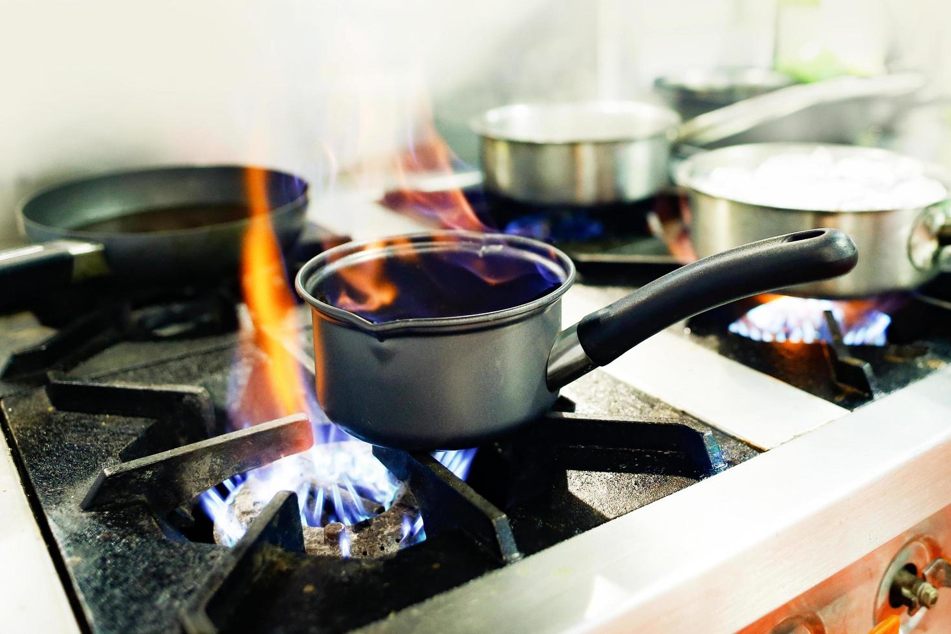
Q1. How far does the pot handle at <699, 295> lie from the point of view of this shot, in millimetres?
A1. Roughly 631mm.

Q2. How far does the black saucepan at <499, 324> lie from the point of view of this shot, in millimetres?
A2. Roughly 636mm.

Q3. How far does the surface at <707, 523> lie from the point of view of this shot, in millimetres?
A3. Roughly 628mm.

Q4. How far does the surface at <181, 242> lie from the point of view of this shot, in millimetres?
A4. Roughly 851mm.

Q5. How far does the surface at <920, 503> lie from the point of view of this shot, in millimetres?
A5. Roughly 693mm.

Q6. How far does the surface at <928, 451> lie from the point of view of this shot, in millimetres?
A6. Roughly 685mm.

